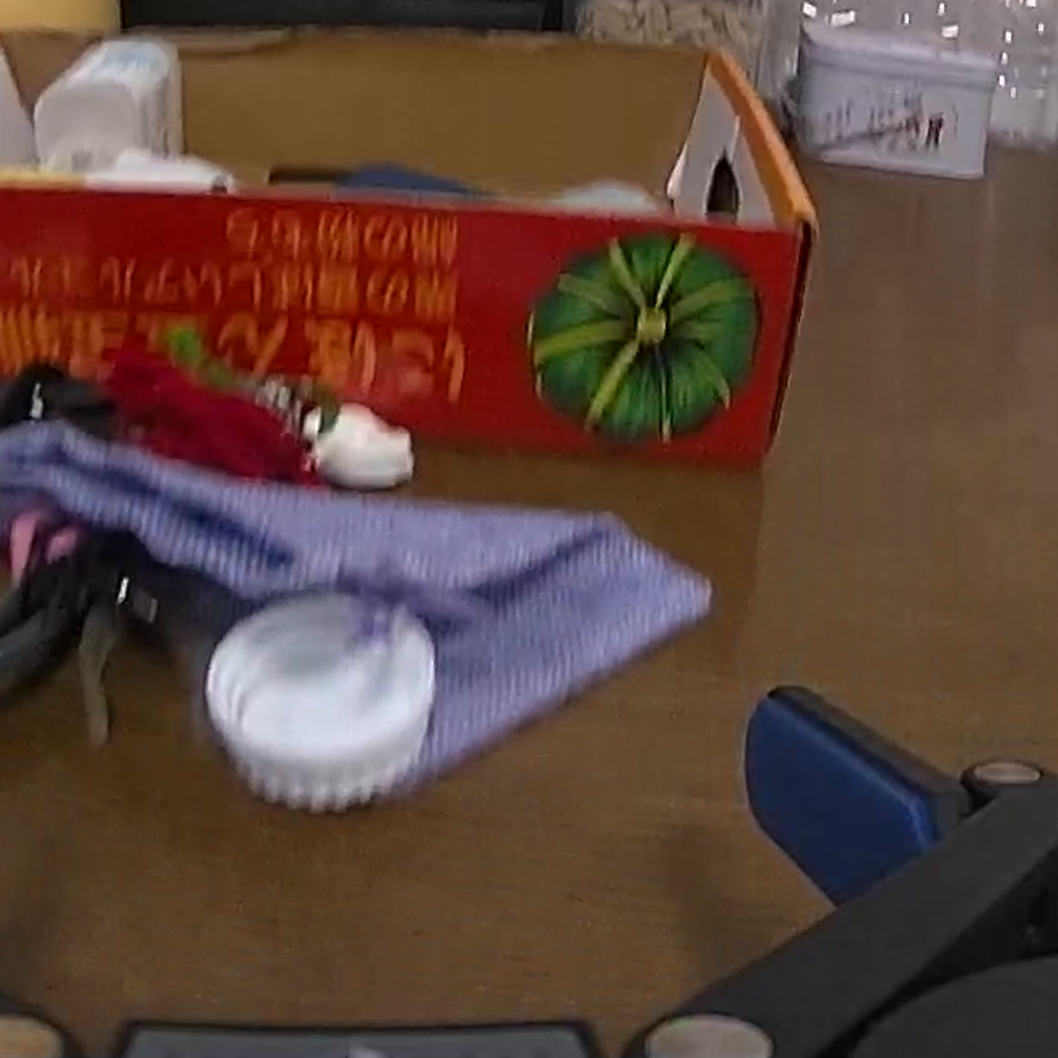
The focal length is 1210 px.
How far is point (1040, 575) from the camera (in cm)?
26.8
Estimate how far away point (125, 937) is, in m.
0.184
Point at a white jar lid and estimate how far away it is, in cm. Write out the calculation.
Position in the image: (317, 693)
Opposite edges: (208, 702), (432, 702)
Size in the image = 432 - 208 = 224 px
Real size ~ 4.0 cm
Depth = focal length * real size / size in the image = 1210 * 4.0 / 224 = 21.6 cm
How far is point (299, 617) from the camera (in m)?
0.221
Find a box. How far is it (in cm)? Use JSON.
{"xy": [497, 318], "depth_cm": 30.3}
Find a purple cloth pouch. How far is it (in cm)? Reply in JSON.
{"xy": [533, 604], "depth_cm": 25.3}
